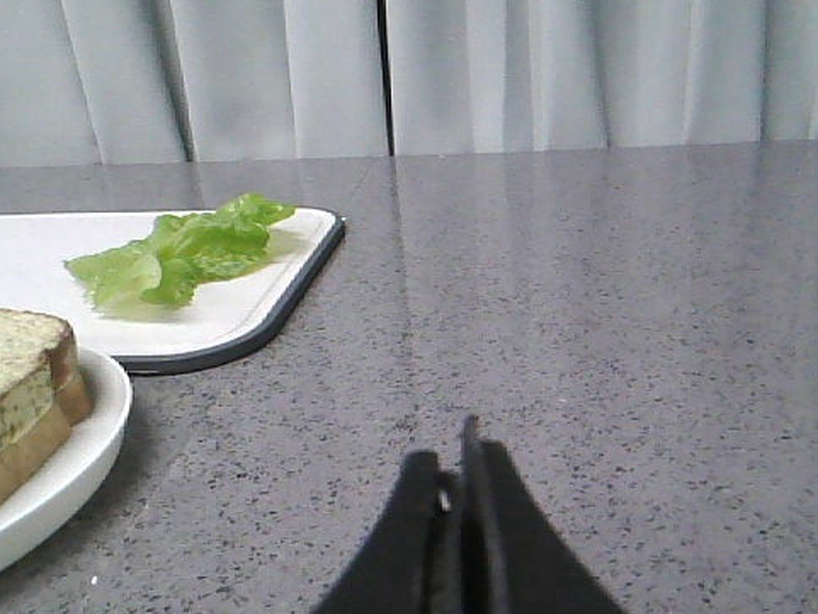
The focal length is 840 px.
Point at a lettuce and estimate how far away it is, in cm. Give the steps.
Location: (193, 250)
Edges: (90, 300), (287, 205)
Size in the image = √((287 - 90)² + (300 - 205)²) = 219 px
Physical size ≈ 13.3 cm
Distance = focal length · physical size / size in the image = 840 · 13.3 / 219 = 51.0 cm
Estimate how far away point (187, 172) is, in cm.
75.6
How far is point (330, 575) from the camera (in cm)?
25.7
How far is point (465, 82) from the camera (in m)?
0.773
